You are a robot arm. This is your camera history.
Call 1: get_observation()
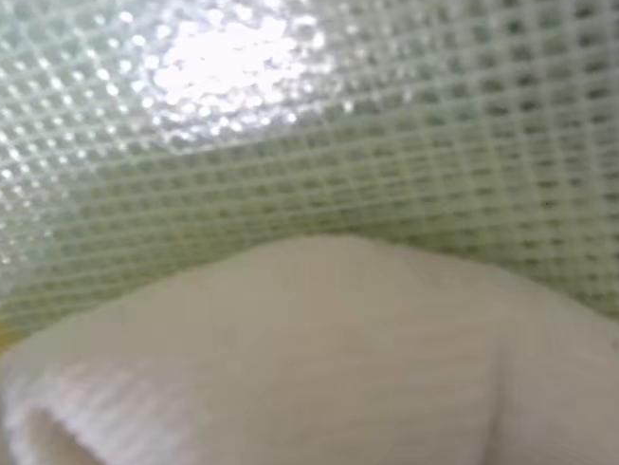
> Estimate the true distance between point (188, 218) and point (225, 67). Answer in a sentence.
As the crow flies, point (188, 218) to point (225, 67) is 2.6 cm.
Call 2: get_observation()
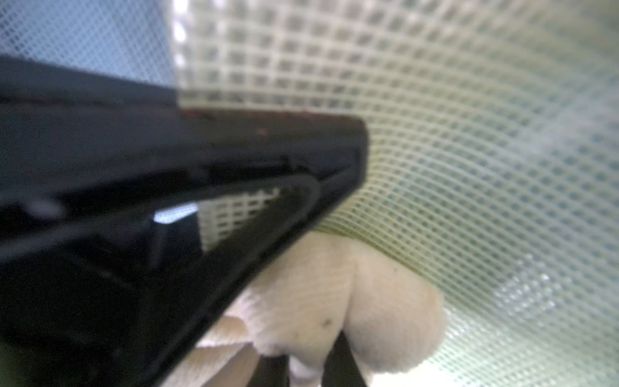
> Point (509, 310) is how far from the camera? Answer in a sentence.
The distance between the camera and point (509, 310) comes out to 7.6 cm.
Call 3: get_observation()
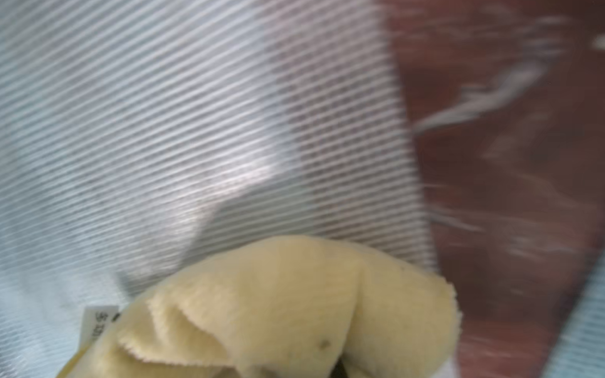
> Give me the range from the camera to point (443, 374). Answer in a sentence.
From the viewpoint of this photo, point (443, 374) is 10.3 cm away.
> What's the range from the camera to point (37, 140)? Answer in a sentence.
The camera is separated from point (37, 140) by 9.5 cm.
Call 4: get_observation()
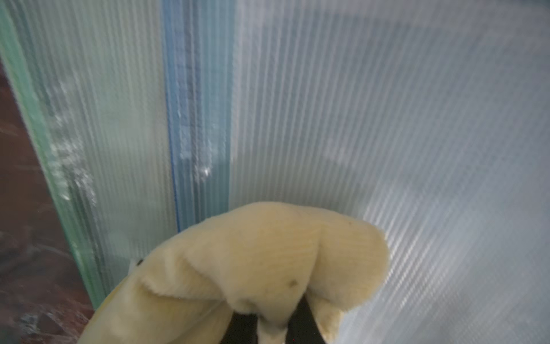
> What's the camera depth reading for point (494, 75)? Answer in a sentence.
The picture puts point (494, 75) at a depth of 7.2 cm.
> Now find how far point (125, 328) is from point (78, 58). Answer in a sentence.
distance from point (78, 58) to point (125, 328) is roughly 12.0 cm
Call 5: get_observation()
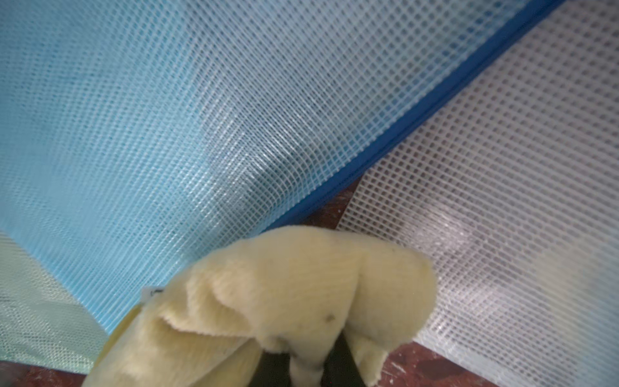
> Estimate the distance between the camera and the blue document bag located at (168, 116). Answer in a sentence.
The blue document bag located at (168, 116) is at a depth of 10.4 cm.
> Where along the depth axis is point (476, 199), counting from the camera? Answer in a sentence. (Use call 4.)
Point (476, 199) lies at roughly 8.9 cm from the camera.
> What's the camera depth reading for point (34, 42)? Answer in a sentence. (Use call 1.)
Looking through the camera, point (34, 42) is about 8.1 cm away.
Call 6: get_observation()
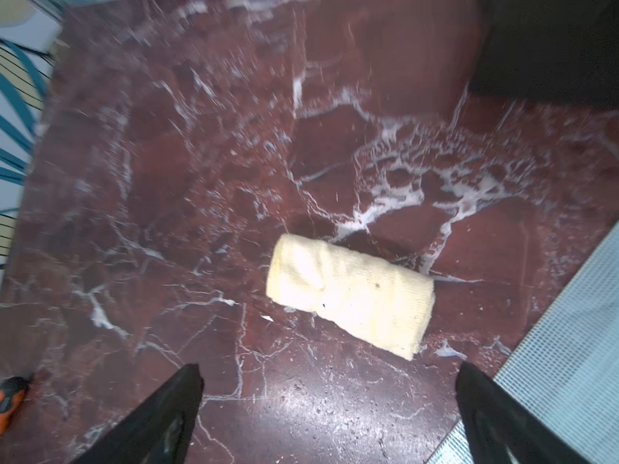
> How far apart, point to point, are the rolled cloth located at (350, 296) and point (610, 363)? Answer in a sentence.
Point (610, 363) lies at a distance from the rolled cloth located at (350, 296) of about 21.2 cm.
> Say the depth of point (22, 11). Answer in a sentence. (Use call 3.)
From the lens, point (22, 11) is about 8.1 cm away.
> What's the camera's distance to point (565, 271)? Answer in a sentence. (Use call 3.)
The distance between the camera and point (565, 271) comes out to 8.4 cm.
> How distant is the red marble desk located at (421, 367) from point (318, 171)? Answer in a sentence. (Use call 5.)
The actual distance between point (318, 171) and the red marble desk located at (421, 367) is close to 12.4 cm.
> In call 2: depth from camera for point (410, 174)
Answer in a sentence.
By my estimate, point (410, 174) is 7.1 cm from the camera.
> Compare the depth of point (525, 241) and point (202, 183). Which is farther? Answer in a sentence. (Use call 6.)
Between point (202, 183) and point (525, 241), the one that lies farther from the camera is point (202, 183).
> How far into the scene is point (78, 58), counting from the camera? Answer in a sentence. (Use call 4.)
Point (78, 58) is at a depth of 9.5 cm.
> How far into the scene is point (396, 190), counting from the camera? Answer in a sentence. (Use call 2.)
The estimated depth of point (396, 190) from the camera is 7.5 cm.
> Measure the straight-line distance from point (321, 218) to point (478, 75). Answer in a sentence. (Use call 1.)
The actual distance between point (321, 218) and point (478, 75) is close to 2.9 cm.
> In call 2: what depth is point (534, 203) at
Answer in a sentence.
Point (534, 203) lies at roughly 5.9 cm from the camera.
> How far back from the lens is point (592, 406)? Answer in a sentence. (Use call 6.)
In camera coordinates, point (592, 406) has a depth of 19.2 cm.
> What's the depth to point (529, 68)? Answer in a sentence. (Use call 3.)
In camera coordinates, point (529, 68) has a depth of 7.0 cm.
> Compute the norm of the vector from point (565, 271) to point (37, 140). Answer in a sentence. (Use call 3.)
Measured point to point, point (565, 271) and point (37, 140) are 18.8 cm apart.
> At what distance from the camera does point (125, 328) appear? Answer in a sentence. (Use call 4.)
In camera coordinates, point (125, 328) has a depth of 8.1 cm.
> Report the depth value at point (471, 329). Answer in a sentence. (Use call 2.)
Point (471, 329) is at a depth of 8.7 cm.
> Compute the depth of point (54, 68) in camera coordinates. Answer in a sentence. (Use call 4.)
By my estimate, point (54, 68) is 9.9 cm from the camera.
